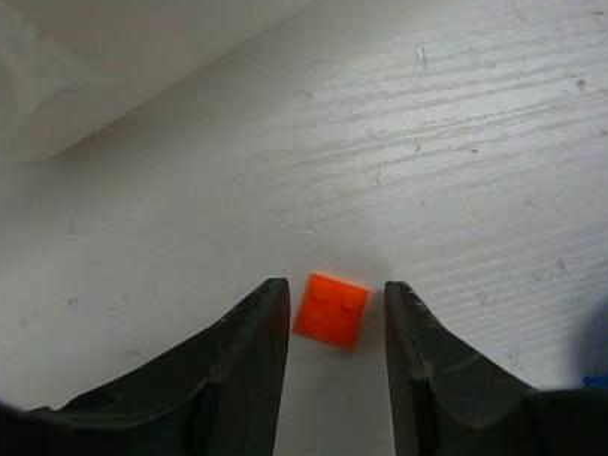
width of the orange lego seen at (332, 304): 0.016 m
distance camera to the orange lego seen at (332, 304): 0.154 m
